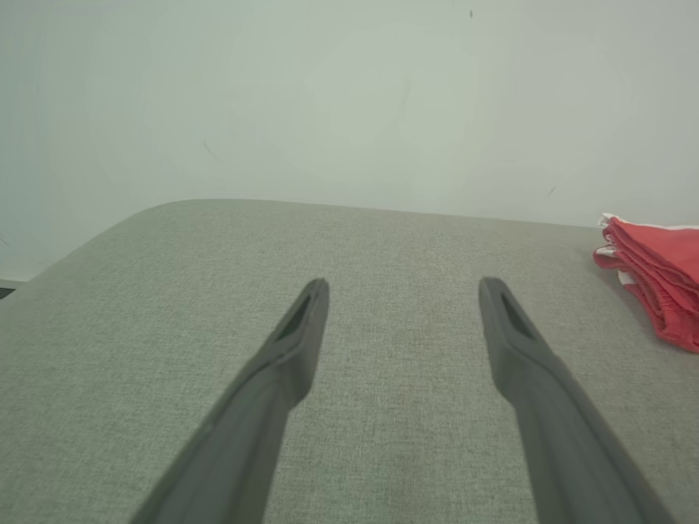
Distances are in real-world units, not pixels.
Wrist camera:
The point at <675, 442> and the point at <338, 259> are 286 mm apart.
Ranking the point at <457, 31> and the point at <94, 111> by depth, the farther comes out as the point at <94, 111>.
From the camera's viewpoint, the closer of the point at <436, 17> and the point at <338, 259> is the point at <338, 259>.
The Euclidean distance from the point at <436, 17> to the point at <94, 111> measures 567 mm.
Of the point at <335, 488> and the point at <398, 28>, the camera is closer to the point at <335, 488>.
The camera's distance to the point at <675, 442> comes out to 189 mm.
